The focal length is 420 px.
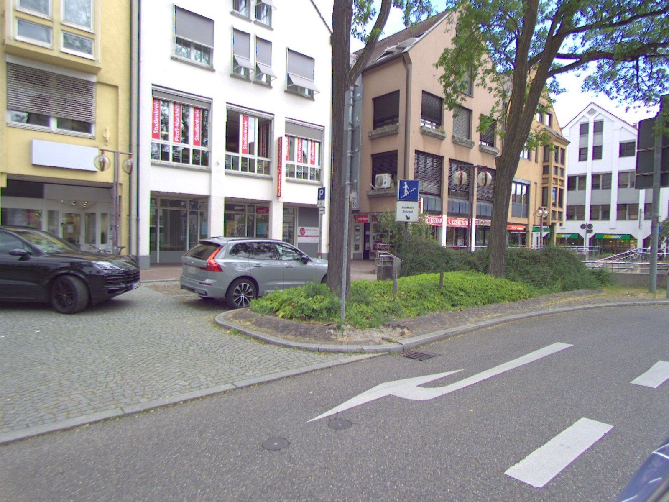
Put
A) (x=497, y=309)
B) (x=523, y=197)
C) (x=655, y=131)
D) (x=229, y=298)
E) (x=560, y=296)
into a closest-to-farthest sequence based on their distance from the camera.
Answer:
1. (x=497, y=309)
2. (x=229, y=298)
3. (x=560, y=296)
4. (x=655, y=131)
5. (x=523, y=197)

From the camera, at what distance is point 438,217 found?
80.7 feet

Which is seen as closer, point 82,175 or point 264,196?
point 82,175

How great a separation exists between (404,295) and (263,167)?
47.7ft

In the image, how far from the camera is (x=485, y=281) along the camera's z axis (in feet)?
33.5

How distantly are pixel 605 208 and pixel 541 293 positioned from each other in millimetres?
43044

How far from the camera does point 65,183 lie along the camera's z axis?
1632cm

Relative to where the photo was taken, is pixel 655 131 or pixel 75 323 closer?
pixel 75 323

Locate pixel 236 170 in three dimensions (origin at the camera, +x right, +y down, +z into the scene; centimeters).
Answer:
(-446, -353, 1886)

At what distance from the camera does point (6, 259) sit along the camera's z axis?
27.0 ft

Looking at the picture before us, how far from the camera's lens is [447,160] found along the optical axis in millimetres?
24848

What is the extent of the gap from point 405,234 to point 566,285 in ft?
23.3

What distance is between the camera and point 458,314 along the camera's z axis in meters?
7.97

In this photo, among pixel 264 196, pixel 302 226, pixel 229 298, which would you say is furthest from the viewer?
pixel 302 226

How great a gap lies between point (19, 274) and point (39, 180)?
949 centimetres

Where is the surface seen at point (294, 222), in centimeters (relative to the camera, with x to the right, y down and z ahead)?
(-236, -161, 2423)

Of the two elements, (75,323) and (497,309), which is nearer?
(75,323)

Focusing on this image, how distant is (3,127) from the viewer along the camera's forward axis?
1329 cm

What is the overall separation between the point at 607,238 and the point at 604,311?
5446 centimetres

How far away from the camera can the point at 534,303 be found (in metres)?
9.73

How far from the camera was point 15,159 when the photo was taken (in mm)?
13590

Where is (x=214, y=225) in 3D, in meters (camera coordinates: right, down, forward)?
(-5.23, -1.07, 18.11)

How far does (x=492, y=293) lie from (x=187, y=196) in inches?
587
